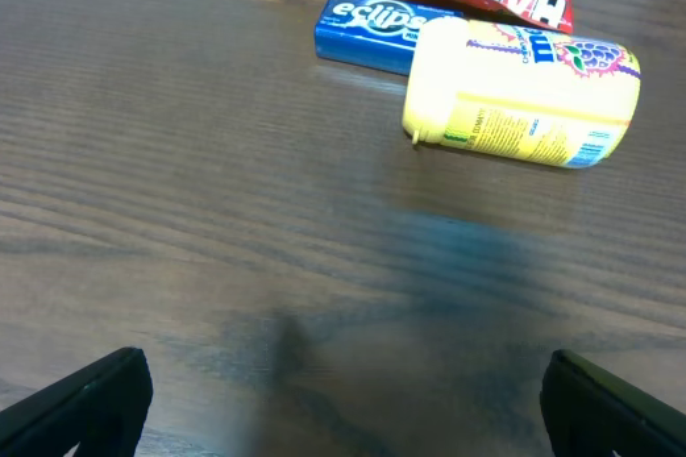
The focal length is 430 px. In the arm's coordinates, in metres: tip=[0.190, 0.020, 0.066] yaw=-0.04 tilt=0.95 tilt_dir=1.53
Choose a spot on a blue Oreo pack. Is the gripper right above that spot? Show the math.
Blue Oreo pack: pixel (368, 26)
Going straight down, the gripper lands at: (337, 405)
Error right in the image ≈ 0.014 m
Error up in the image ≈ 0.187 m
Image right, in the arm's axes = (cos(yaw), sin(yaw)) = (cos(-0.04), sin(-0.04)) = (0.999, -0.040)
Image up, in the arm's axes = (-sin(yaw), cos(yaw)) = (0.040, 0.999)
Move = error right * image right + error up * image up = 0.014 * (0.999, -0.040) + 0.187 * (0.040, 0.999) = (0.021, 0.186) m
New position = tip + move = (0.190, 0.020) + (0.021, 0.186) = (0.211, 0.206) m
Distance to move = sqrt(0.021^2 + 0.186^2) = 0.187 m
Lined up (within 0.02 m)? 0.187 >= 0.02, so no
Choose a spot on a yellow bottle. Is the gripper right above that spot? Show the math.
Yellow bottle: pixel (522, 94)
Going straight down, the gripper lands at: (337, 405)
Error right in the image ≈ 0.073 m
Error up in the image ≈ 0.114 m
Image right, in the arm's axes = (cos(yaw), sin(yaw)) = (cos(-0.04), sin(-0.04)) = (0.999, -0.040)
Image up, in the arm's axes = (-sin(yaw), cos(yaw)) = (0.040, 0.999)
Move = error right * image right + error up * image up = 0.073 * (0.999, -0.040) + 0.114 * (0.040, 0.999) = (0.077, 0.111) m
New position = tip + move = (0.190, 0.020) + (0.077, 0.111) = (0.267, 0.131) m
Distance to move = sqrt(0.077^2 + 0.111^2) = 0.135 m
Lined up (within 0.02 m)? 0.135 >= 0.02, so no
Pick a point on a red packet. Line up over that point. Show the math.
Red packet: pixel (537, 1)
Going straight down, the gripper lands at: (337, 405)
Error right in the image ≈ 0.113 m
Error up in the image ≈ 0.215 m
Image right, in the arm's axes = (cos(yaw), sin(yaw)) = (cos(-0.04), sin(-0.04)) = (0.999, -0.040)
Image up, in the arm's axes = (-sin(yaw), cos(yaw)) = (0.040, 0.999)
Move = error right * image right + error up * image up = 0.113 * (0.999, -0.040) + 0.215 * (0.040, 0.999) = (0.121, 0.210) m
New position = tip + move = (0.190, 0.020) + (0.121, 0.210) = (0.311, 0.230) m
Distance to move = sqrt(0.121^2 + 0.210^2) = 0.242 m
Already lined up (within 0.02 m)? 0.242 >= 0.02, so no
